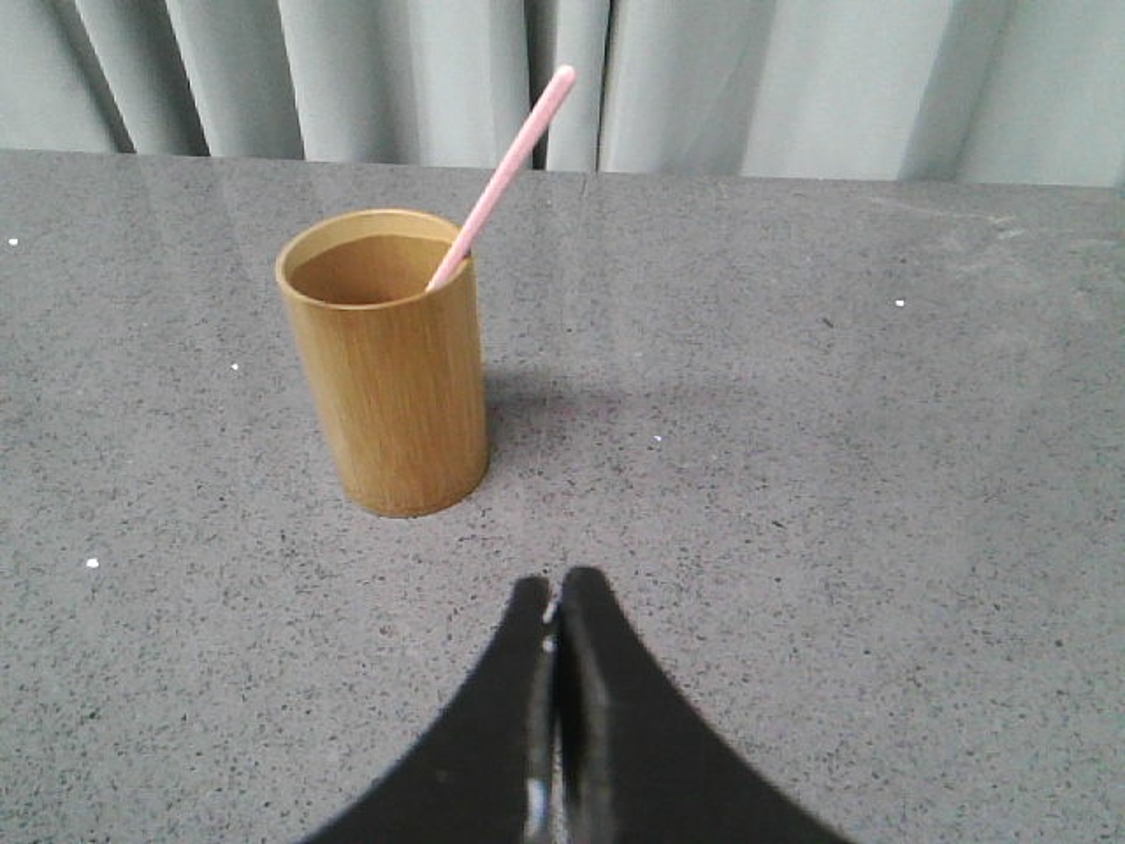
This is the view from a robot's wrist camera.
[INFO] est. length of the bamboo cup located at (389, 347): 15 centimetres
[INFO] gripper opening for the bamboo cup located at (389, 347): 8 centimetres
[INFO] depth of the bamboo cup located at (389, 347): 35 centimetres
